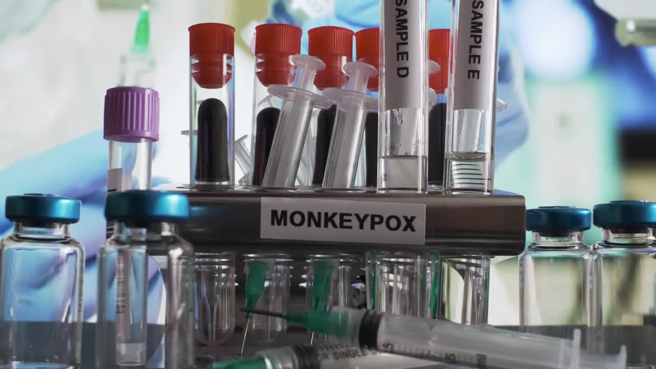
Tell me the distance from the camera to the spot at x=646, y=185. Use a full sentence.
The spot at x=646, y=185 sits 370 mm from the camera.
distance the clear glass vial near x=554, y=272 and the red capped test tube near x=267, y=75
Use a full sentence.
Measured point to point, the clear glass vial near x=554, y=272 and the red capped test tube near x=267, y=75 are 111 mm apart.
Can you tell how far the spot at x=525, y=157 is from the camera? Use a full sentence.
In camera coordinates, the spot at x=525, y=157 has a depth of 370 mm.
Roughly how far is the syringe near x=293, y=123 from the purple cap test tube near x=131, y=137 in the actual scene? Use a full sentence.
In the real scene, the syringe near x=293, y=123 and the purple cap test tube near x=131, y=137 are separated by 50 mm, point to point.
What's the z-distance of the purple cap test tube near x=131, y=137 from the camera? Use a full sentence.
The distance from the camera to the purple cap test tube near x=131, y=137 comes out to 268 mm.
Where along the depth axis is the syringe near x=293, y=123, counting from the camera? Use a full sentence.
The estimated depth of the syringe near x=293, y=123 from the camera is 267 mm.
